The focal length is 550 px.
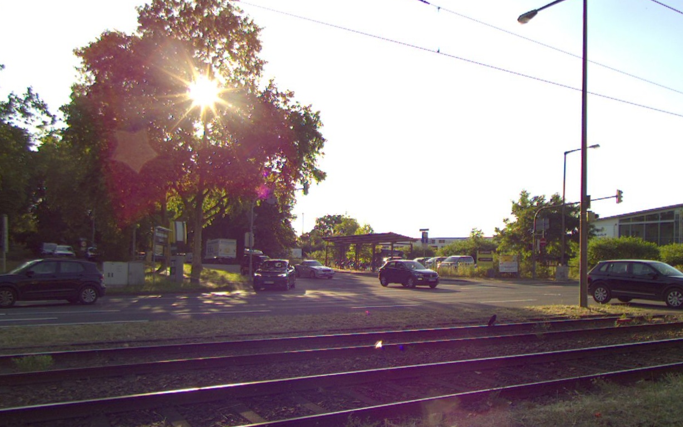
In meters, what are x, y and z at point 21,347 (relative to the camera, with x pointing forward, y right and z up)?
(8.39, -5.03, -2.03)

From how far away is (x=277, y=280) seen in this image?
29.0m

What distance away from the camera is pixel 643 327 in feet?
42.6

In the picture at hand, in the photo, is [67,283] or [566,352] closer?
[566,352]

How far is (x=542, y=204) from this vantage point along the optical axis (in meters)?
46.2

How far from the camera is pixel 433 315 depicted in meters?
13.3

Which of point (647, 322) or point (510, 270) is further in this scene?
point (510, 270)

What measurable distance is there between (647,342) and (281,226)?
228ft

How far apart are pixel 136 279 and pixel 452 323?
19311mm

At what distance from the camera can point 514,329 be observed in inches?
433

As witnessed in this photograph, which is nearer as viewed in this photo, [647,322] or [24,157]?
[647,322]

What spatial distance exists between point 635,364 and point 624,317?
8258 millimetres

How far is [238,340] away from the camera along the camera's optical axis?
9.60 m

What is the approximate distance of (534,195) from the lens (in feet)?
156

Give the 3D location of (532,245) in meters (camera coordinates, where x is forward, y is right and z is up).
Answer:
(49.67, 17.16, -2.83)

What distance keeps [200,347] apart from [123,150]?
23.8 metres

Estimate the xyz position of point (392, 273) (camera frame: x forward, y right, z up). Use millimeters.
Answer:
(32133, 2942, -3390)

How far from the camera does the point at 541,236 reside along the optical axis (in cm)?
4233

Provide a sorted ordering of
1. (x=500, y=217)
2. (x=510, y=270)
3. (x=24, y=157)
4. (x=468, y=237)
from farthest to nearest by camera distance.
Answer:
1. (x=468, y=237)
2. (x=500, y=217)
3. (x=510, y=270)
4. (x=24, y=157)

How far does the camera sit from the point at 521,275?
137ft

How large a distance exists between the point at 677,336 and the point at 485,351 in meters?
4.60

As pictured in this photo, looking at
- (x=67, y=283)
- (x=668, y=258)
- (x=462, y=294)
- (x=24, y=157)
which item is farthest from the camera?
(x=668, y=258)

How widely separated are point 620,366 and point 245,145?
1265 inches
